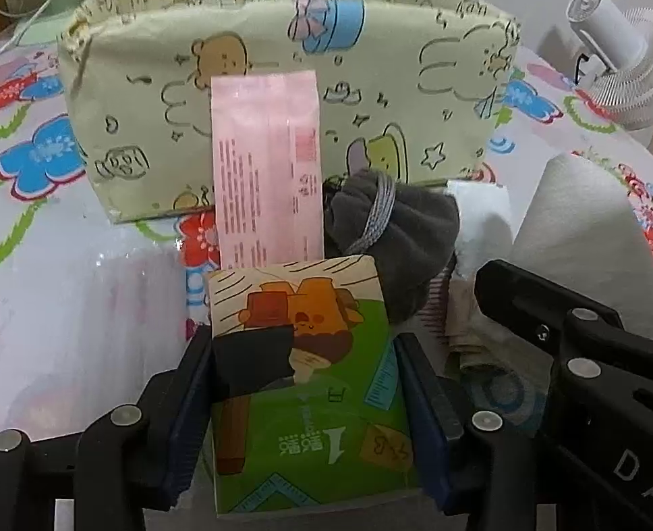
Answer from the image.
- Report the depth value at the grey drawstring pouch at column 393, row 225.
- Estimated at 15.2 centimetres.
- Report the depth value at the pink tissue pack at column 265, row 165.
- Estimated at 14.1 centimetres.
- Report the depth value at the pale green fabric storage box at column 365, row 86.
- Estimated at 15.3 centimetres.
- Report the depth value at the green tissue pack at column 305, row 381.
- Estimated at 9.9 centimetres.
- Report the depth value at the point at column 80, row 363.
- Estimated at 13.6 centimetres.
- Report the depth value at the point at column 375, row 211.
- Estimated at 15.0 centimetres.
